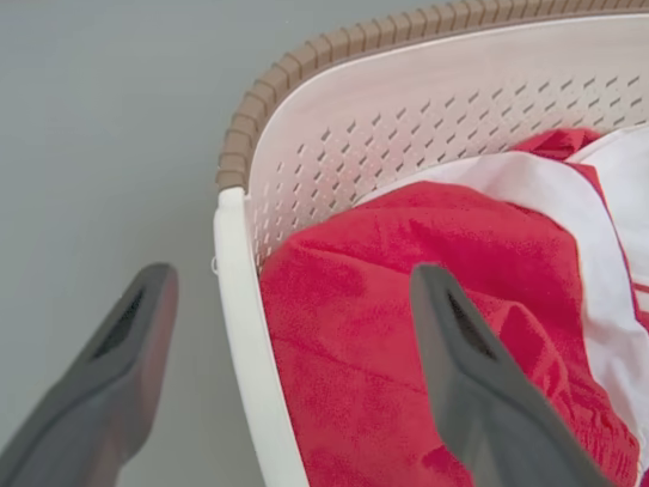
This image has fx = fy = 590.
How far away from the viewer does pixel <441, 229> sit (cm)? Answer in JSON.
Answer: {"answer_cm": 24.0}
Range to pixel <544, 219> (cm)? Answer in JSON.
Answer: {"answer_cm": 24.6}
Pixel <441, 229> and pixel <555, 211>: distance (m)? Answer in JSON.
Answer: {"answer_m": 0.049}
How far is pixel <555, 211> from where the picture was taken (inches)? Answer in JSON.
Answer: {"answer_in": 9.8}
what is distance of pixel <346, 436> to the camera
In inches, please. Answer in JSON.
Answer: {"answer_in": 8.3}
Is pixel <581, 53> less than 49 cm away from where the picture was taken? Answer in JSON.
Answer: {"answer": true}
